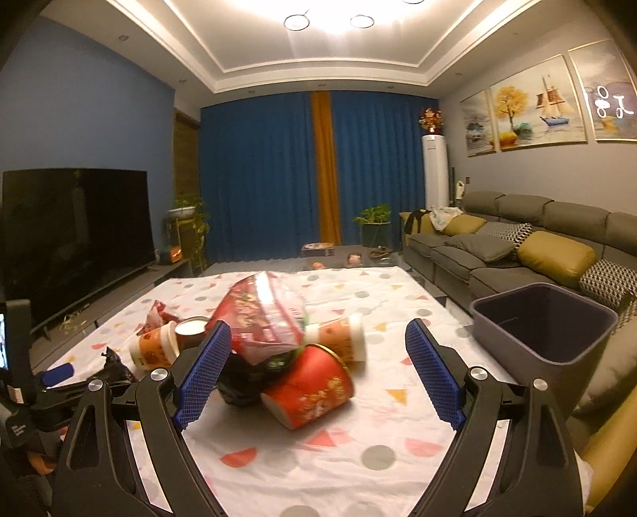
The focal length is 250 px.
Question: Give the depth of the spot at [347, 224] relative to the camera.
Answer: Around 333.2 centimetres.

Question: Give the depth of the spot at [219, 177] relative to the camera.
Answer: Around 311.4 centimetres.

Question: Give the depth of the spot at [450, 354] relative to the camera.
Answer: Around 7.9 centimetres.

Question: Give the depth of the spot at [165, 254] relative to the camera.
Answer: Around 188.8 centimetres.

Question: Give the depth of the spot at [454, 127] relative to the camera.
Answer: Around 266.2 centimetres.

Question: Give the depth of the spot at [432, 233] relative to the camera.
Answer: Around 255.9 centimetres.

